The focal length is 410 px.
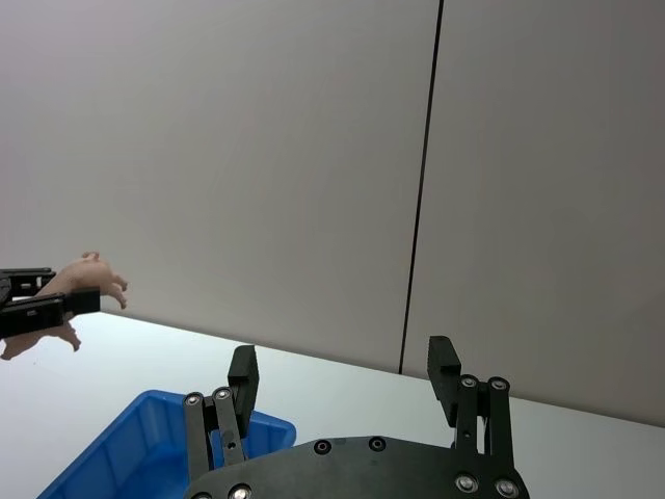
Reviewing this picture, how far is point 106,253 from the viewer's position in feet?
2.148

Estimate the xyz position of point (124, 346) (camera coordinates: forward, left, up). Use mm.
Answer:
(620, 315, -148)

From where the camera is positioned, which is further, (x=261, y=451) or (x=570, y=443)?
(x=570, y=443)

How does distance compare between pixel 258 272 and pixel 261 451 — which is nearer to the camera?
pixel 261 451

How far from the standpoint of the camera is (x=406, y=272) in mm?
528

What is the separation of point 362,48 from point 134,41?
290 mm

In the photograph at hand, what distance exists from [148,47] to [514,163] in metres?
0.462

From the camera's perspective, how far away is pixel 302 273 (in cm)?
57.1

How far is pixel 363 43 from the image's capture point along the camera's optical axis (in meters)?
0.441

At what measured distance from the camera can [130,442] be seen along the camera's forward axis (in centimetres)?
41.5

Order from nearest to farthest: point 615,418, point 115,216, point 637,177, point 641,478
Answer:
point 637,177
point 641,478
point 615,418
point 115,216

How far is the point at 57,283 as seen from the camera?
0.990 feet

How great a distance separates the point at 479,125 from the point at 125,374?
558mm

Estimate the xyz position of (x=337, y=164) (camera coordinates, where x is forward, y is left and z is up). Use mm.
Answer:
(499, -7, 104)

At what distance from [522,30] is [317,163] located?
0.255m

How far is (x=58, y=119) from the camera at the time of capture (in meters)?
0.579

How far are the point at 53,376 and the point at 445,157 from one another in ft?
1.942

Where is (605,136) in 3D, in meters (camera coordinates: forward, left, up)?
(0.408, -0.276, 0.114)

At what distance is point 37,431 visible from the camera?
484 mm

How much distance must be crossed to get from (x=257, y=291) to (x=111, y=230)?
25.2 centimetres

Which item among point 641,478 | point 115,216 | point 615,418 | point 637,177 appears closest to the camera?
point 637,177

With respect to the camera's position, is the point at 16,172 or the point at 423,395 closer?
the point at 423,395

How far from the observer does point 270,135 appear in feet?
1.669
